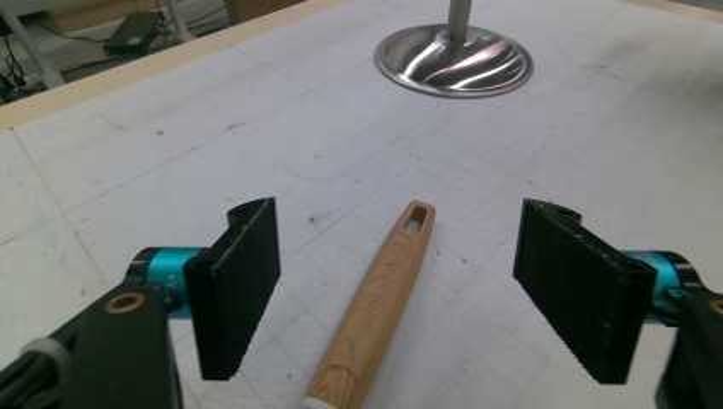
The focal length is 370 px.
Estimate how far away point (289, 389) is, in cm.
15.7
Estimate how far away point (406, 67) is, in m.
0.334
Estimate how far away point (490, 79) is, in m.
0.320
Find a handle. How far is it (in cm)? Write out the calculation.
Location: (375, 299)
Opposite edges: (353, 299), (400, 320)
Size in pixels = sqrt((400 - 353)^2 + (320 - 299)^2) = 51 px
Actual size: about 2.3 cm
Distance from the camera = focal length * actual size / size in pixels = 370 * 2.3 / 51 = 16.7 cm
